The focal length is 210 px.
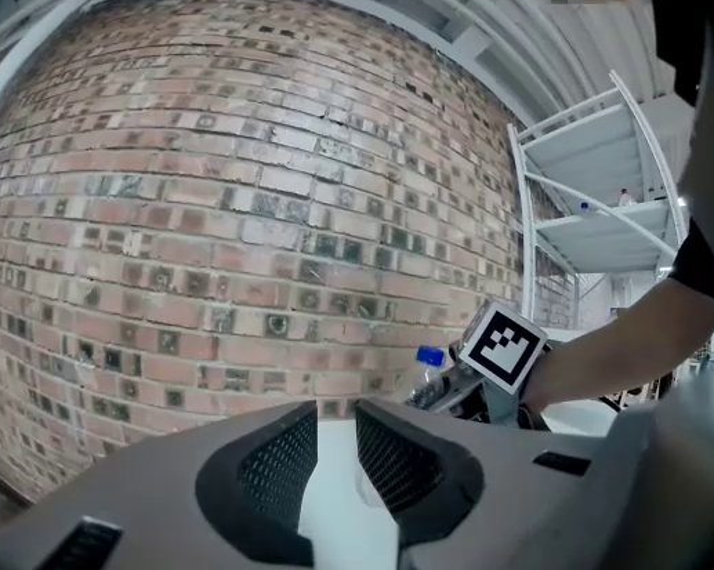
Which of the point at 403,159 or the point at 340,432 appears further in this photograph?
the point at 403,159

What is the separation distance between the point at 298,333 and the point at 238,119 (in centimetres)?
51.3

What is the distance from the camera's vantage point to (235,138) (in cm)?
36.4

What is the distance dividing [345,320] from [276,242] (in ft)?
0.73

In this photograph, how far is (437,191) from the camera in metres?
0.58

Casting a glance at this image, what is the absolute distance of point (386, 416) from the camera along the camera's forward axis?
0.09m

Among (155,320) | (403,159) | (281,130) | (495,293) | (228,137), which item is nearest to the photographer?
(155,320)

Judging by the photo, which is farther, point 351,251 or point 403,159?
point 403,159

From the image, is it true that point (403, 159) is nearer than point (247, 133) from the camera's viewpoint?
No

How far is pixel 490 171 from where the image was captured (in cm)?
72.8

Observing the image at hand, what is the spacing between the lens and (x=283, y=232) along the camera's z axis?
40.5cm

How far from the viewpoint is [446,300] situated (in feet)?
1.90

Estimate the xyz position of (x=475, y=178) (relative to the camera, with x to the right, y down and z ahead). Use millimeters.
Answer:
(441, -391, 675)

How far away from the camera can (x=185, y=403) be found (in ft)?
1.00

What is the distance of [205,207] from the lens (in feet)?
1.12

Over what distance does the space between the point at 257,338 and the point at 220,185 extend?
0.33 m

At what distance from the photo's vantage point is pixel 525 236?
725 millimetres

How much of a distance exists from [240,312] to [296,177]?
12.25 inches

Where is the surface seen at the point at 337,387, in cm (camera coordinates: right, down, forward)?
(-4.1, 23.1, 43.9)

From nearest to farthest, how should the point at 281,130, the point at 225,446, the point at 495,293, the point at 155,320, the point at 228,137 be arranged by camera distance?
the point at 225,446, the point at 155,320, the point at 228,137, the point at 281,130, the point at 495,293

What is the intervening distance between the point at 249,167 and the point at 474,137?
0.86m

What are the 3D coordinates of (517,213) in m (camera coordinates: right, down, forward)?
(0.719, -0.321, 0.793)

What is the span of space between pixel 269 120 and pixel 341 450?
817 mm
